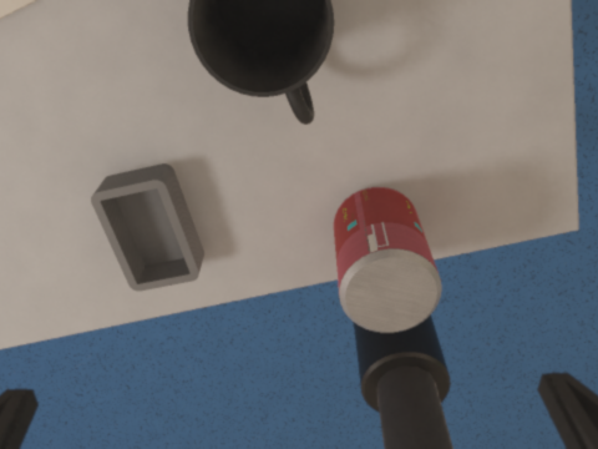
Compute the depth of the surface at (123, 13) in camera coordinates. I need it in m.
Depth: 0.434 metres.
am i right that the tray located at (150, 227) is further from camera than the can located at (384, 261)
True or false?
true
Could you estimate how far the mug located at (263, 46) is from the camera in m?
Close to 0.442 metres.
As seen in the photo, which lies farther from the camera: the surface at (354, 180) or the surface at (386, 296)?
The surface at (354, 180) lies farther out.
